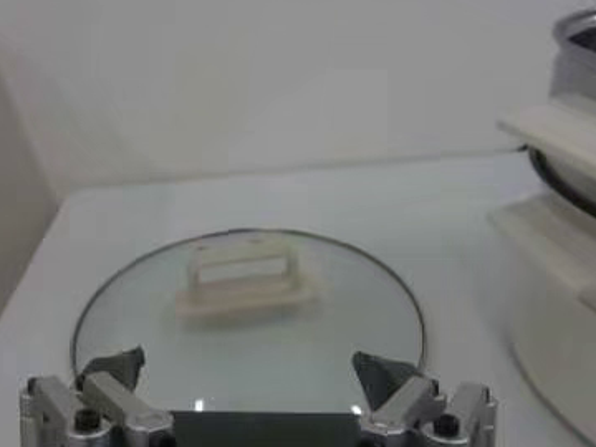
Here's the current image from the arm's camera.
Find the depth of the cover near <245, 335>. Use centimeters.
43.2 cm
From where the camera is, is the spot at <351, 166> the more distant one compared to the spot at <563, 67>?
yes
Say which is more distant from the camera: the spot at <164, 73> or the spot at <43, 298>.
the spot at <164, 73>
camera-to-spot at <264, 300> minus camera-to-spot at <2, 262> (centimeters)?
-30.4 cm
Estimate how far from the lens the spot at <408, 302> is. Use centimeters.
46.9 cm
